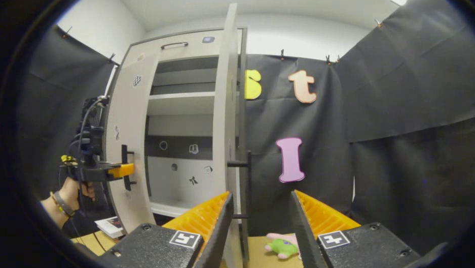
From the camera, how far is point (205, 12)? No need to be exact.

The depth is 152cm.

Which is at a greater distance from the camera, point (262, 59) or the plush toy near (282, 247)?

Point (262, 59), it's more distant.

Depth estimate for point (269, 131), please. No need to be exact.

Its depth is about 103cm.

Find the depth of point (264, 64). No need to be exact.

It's 113cm away.

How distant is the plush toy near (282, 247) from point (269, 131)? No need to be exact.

I get 77cm.

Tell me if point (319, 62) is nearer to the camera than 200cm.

Yes

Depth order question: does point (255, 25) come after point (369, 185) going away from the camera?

Yes

